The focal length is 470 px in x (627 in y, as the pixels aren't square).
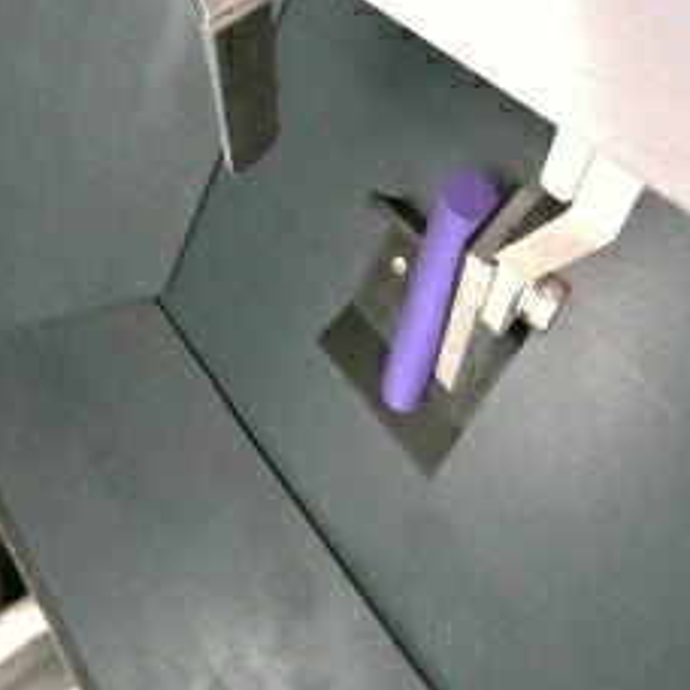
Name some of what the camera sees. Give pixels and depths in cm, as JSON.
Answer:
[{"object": "slim purple cylindrical peg", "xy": [428, 295], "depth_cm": 28.2}]

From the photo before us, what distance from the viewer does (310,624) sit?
411 millimetres

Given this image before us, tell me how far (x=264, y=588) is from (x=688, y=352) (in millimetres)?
347

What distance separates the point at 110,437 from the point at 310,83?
315 millimetres

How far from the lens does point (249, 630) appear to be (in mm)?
406

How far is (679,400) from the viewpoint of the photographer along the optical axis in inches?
12.30

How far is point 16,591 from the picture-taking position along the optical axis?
987 mm

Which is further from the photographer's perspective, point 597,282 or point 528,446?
point 528,446

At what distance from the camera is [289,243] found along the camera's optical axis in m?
0.428

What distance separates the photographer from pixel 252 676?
39.5 cm

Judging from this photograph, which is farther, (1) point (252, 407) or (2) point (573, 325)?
(1) point (252, 407)

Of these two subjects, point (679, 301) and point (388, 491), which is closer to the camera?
point (679, 301)

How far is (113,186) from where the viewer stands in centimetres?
43.8

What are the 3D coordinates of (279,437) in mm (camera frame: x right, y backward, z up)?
(-63, -455, -67)

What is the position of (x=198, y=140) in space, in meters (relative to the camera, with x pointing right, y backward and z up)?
(-0.138, -0.433, 0.144)

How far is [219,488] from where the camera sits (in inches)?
17.45

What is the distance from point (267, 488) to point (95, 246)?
0.252m

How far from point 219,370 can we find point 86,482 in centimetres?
14.7
